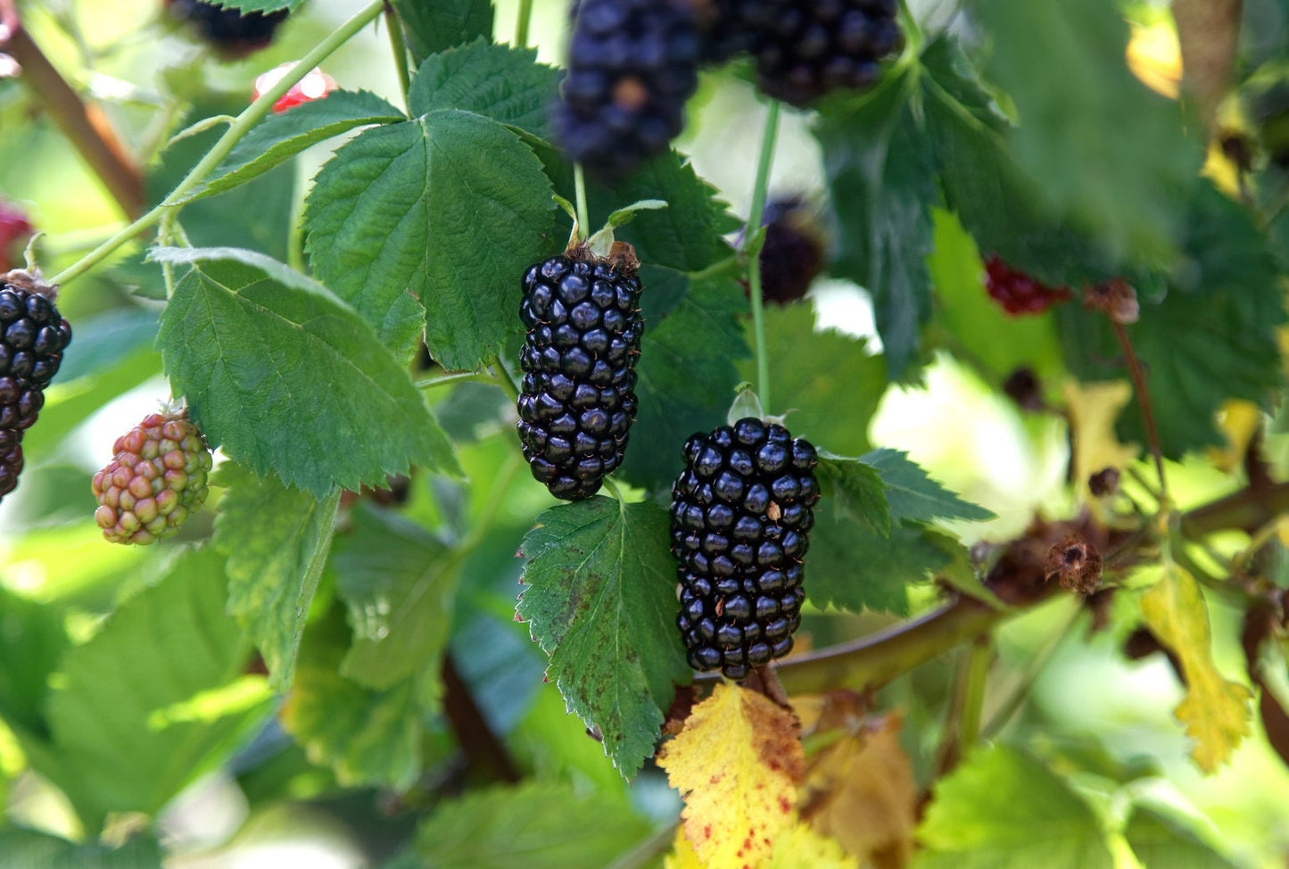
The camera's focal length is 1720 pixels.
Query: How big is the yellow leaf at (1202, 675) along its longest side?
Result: about 1.2 inches
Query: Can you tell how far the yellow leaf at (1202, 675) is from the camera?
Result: about 10.1 inches
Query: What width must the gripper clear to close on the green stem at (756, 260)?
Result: about 0.1 inches
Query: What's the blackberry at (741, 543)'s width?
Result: about 0.7 inches
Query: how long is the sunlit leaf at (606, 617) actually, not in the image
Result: about 1.4 inches
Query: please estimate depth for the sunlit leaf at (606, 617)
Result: about 8.7 inches
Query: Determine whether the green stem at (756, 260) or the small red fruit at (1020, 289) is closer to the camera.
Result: the green stem
